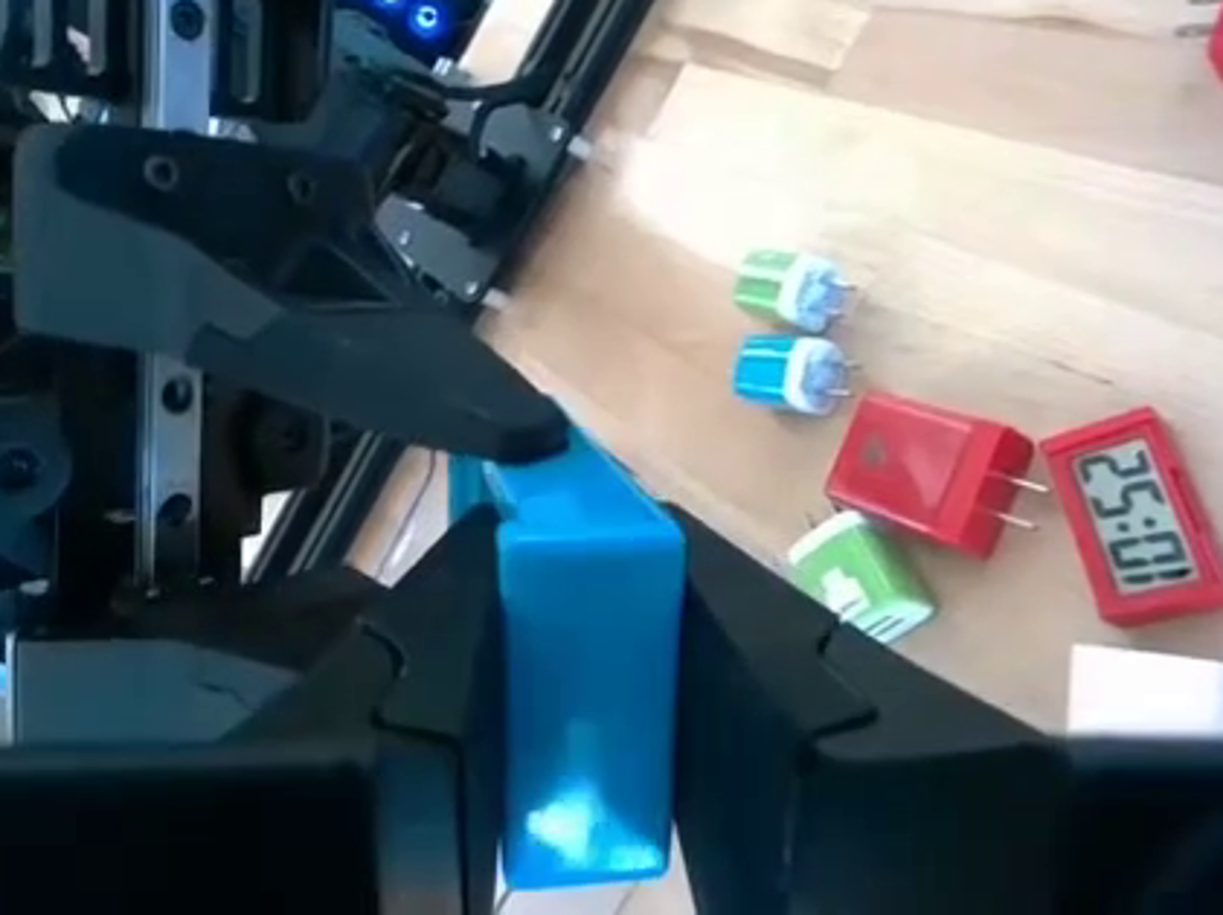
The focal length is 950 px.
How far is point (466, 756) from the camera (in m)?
0.063
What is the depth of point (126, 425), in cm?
15.9
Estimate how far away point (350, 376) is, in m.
0.112
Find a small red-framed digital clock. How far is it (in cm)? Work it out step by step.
Position in the image: (1148, 550)
Edges: (1101, 421), (1175, 617)
Apparent size = √((1175 - 1101)² + (617 - 421)²) = 210 px
Physical size ≈ 6.3 cm
Distance from the camera = focal length · physical size / apparent size = 950 · 6.3 / 210 = 28.5 cm
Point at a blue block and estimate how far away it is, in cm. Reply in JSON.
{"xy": [594, 547], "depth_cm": 8.1}
